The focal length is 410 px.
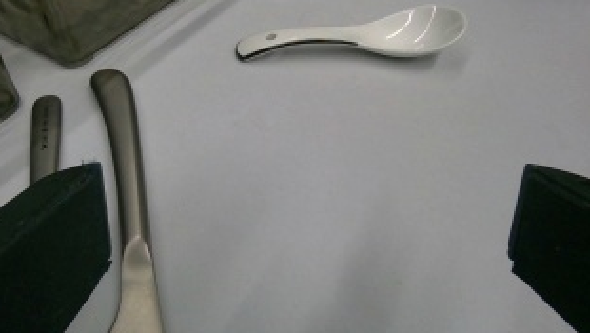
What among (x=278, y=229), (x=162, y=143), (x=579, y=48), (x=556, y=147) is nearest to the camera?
(x=278, y=229)

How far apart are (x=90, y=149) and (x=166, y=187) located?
4.2 centimetres

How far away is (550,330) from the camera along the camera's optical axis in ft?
0.518

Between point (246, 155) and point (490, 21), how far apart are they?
212 millimetres

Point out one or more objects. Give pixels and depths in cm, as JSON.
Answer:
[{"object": "spoon", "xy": [362, 31], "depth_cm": 25.2}, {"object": "metal knife", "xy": [128, 236], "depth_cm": 15.7}]

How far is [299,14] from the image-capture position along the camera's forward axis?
0.273 meters

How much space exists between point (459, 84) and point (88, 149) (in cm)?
20.3

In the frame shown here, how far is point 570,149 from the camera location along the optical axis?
0.220m

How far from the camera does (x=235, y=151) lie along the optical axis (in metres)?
0.192

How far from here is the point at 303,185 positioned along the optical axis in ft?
0.608

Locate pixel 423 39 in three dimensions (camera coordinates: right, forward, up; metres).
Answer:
(0.077, 0.251, 0.077)

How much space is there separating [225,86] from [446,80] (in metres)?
0.128

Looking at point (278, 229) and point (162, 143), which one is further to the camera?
point (162, 143)

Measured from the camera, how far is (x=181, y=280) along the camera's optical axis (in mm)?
151

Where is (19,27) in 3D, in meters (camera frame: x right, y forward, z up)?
(-0.146, 0.208, 0.074)

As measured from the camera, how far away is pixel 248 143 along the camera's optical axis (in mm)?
196

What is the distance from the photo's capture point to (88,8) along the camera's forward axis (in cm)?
20.3

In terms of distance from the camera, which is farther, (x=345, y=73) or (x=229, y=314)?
(x=345, y=73)
